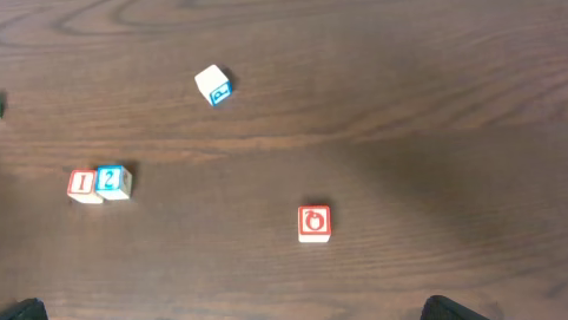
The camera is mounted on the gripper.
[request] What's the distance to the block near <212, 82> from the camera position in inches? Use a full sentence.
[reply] The estimated depth of the block near <212, 82> from the camera is 17.8 in.
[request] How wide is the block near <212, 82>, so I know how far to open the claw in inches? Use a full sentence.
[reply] The block near <212, 82> has a width of 1.4 in.
